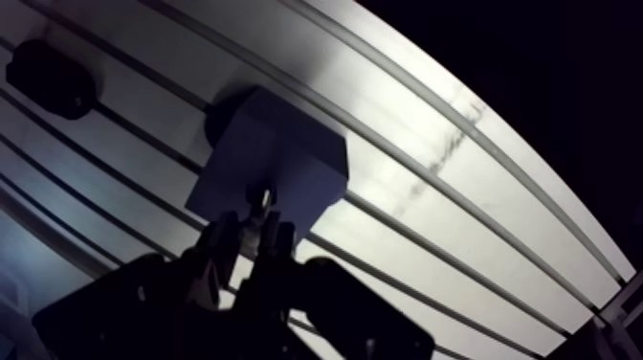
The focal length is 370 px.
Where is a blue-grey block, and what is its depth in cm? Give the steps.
Position in the image: (276, 146)
Endpoints: (213, 148), (347, 182)
Size in the image = √((347 − 213)² + (182 − 148)²) = 138 px
Actual size ≈ 7.9 cm
Distance from the camera = focal length × actual size ÷ size in the image = 370 × 7.9 ÷ 138 = 21.2 cm
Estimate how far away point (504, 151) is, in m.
0.27
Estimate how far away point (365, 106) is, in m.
0.26
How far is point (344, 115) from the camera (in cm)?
26.8
